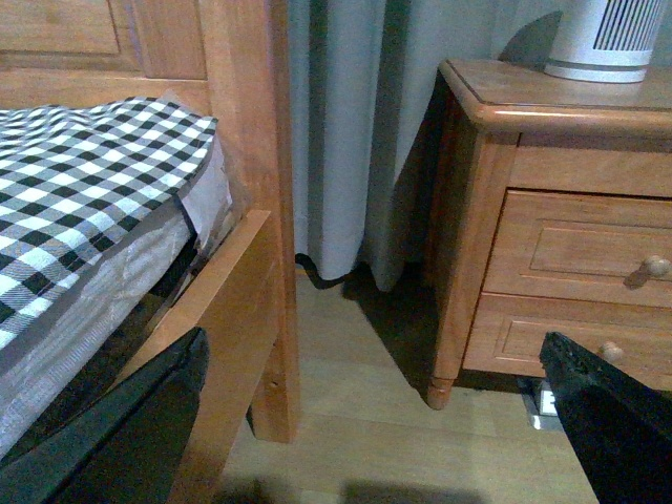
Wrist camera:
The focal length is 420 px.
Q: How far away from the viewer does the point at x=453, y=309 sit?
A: Seen from the camera, the point at x=453, y=309 lies at a depth of 0.539 meters.
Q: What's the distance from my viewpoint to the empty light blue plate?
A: I can't see the empty light blue plate here.
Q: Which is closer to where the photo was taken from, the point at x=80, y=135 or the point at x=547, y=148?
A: Of the two, the point at x=80, y=135 and the point at x=547, y=148, the one nearest the camera is the point at x=80, y=135.
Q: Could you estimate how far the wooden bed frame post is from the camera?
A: The distance from the camera to the wooden bed frame post is 0.389 meters.
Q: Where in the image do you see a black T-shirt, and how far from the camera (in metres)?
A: This photo doesn't show any black T-shirt.
